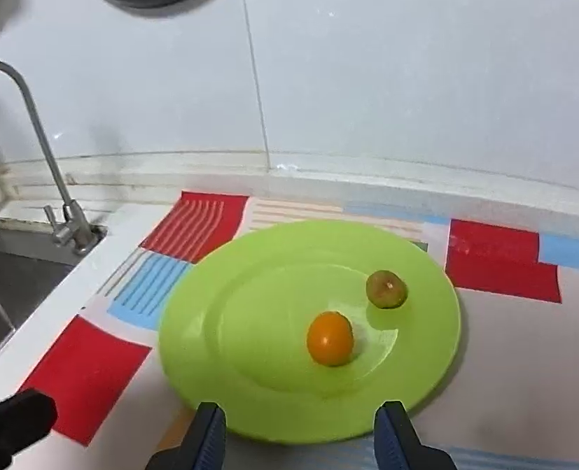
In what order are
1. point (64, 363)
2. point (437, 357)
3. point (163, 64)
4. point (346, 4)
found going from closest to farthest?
point (437, 357) → point (64, 363) → point (346, 4) → point (163, 64)

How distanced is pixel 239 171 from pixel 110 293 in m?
0.183

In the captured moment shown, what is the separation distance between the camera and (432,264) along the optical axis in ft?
1.063

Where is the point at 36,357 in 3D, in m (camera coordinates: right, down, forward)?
(-0.222, 0.099, 0.318)

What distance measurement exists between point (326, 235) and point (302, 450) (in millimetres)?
194

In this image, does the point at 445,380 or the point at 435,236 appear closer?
the point at 445,380

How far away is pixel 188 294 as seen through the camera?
33.3 centimetres

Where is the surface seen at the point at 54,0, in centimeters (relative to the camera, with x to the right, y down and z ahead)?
(-27.3, -28.8, 40.0)

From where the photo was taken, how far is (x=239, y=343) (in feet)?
0.988

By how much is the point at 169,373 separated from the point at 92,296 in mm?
132

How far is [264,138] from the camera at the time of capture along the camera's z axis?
1.405 feet

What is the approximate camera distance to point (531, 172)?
0.342 m

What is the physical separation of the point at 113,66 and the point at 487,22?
0.379 meters

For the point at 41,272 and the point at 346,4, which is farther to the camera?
the point at 41,272

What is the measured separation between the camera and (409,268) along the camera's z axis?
32.9cm

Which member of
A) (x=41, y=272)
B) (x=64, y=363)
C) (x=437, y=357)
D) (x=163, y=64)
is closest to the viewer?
(x=437, y=357)

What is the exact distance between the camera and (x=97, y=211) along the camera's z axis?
0.523 meters

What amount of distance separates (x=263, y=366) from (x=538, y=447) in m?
0.188

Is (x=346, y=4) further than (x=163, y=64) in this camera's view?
No

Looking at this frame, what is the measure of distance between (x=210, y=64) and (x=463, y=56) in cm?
23.3

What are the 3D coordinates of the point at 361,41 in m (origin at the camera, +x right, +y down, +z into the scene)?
(0.059, -0.166, 0.337)

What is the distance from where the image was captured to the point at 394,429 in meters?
0.097

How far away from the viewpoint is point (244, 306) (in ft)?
1.084
